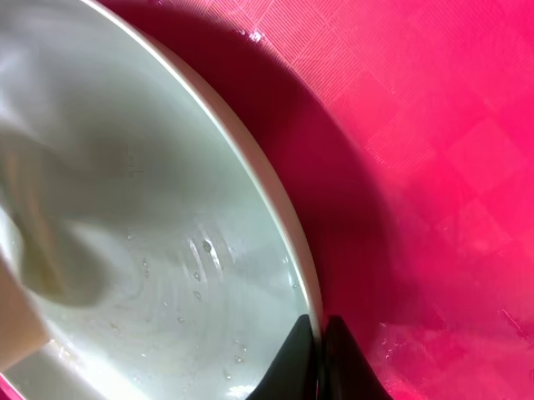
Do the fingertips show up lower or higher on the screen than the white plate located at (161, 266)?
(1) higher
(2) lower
2
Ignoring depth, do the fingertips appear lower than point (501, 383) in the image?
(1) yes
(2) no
2
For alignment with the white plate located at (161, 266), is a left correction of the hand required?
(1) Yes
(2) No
1
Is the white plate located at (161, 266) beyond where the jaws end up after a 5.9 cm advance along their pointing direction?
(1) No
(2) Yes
1
